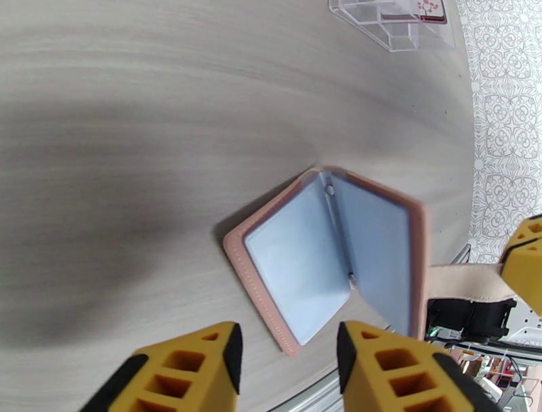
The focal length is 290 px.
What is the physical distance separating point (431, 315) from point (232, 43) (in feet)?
1.58

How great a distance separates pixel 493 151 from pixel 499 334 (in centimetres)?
50.8

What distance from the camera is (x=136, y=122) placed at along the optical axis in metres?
0.10

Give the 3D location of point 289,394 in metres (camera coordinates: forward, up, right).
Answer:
(0.183, -0.151, 0.008)

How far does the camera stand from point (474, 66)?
0.58 metres

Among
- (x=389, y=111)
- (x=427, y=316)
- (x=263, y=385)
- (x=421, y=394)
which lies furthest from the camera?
(x=427, y=316)

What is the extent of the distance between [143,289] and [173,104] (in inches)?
3.17

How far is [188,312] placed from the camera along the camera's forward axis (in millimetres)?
124

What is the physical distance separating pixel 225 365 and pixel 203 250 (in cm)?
6.8

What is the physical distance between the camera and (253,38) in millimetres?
132

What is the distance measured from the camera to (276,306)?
155mm

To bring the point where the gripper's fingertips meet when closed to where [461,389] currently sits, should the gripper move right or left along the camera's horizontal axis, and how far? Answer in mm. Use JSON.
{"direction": "right", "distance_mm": 39}

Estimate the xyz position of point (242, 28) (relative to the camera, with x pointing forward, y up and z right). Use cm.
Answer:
(12.7, 8.9, -1.9)

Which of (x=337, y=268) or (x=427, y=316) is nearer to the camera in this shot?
(x=337, y=268)

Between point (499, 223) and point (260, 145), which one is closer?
point (260, 145)

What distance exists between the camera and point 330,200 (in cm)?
17.5

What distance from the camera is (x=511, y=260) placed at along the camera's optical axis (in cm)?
9.7

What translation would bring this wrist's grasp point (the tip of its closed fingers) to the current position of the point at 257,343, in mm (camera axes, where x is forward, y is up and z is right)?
(66, -38, -16)

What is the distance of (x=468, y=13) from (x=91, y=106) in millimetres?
937

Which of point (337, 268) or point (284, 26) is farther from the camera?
point (337, 268)

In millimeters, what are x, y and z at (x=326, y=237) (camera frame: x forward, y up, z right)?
(177, -23, 30)

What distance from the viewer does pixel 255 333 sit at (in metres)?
0.15

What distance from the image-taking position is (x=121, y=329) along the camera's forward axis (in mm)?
101

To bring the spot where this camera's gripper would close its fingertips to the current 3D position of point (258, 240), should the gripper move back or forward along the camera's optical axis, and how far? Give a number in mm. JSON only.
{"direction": "forward", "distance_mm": 52}

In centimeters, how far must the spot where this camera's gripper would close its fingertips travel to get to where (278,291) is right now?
6.5

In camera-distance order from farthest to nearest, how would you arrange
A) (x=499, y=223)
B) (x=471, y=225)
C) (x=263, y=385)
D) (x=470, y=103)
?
(x=471, y=225), (x=499, y=223), (x=470, y=103), (x=263, y=385)

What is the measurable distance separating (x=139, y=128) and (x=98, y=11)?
59 millimetres
